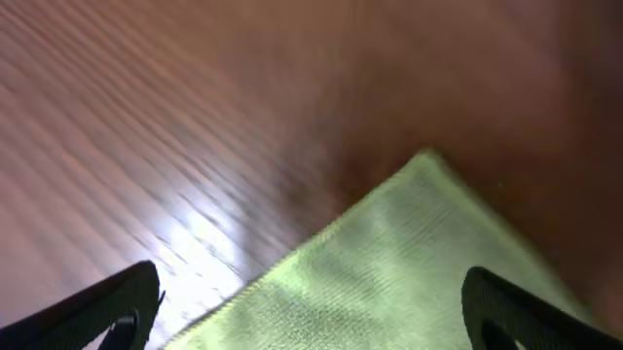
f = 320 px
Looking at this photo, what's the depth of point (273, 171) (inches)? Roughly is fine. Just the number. 5
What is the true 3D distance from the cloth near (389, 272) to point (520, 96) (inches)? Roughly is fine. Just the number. 3
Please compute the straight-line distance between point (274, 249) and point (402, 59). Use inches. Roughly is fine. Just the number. 4
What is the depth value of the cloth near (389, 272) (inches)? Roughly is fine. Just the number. 5
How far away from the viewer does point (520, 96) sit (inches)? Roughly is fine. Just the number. 5
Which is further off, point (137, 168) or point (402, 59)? point (137, 168)
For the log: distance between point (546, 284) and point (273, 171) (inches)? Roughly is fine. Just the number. 5
